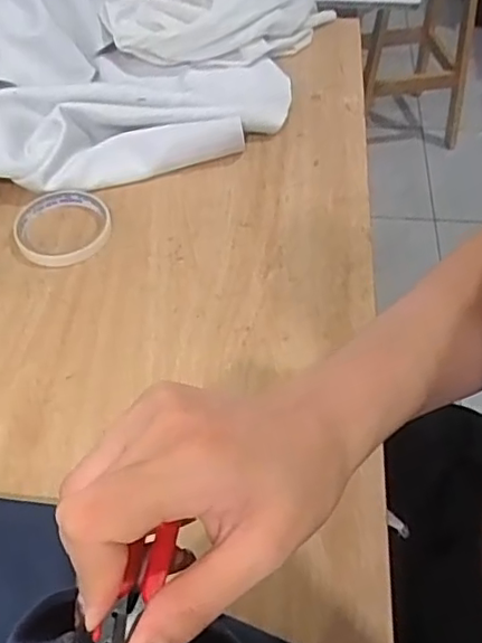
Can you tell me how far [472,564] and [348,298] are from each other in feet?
0.791

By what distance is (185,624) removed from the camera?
20.1 centimetres

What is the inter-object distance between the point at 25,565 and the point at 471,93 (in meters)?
1.930

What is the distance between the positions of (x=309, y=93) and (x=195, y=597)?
2.110 ft

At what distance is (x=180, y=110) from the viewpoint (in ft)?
2.208

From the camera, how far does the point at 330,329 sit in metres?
0.550

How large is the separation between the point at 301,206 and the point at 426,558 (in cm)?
34.2

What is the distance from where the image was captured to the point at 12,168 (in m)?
0.624

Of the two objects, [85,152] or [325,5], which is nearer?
[85,152]

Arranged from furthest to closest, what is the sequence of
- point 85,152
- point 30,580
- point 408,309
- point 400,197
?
point 400,197
point 85,152
point 30,580
point 408,309

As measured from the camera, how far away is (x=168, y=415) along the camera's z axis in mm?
225

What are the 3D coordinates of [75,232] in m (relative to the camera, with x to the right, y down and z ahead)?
(-0.155, -0.083, 0.618)

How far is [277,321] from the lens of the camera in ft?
1.809

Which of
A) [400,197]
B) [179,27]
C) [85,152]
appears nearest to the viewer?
[85,152]

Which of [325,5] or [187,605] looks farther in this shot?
[325,5]

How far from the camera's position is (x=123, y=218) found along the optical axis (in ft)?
2.060

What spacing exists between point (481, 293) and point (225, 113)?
39.7 centimetres

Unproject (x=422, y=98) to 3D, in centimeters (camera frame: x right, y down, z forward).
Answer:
(52.0, -63.9, 196.6)

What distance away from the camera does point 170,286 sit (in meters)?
0.577

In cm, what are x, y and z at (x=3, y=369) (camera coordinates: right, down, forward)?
(-19.0, 3.8, 52.0)

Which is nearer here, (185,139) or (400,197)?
(185,139)

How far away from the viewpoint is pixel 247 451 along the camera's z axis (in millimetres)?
215

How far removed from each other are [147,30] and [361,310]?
16.34 inches
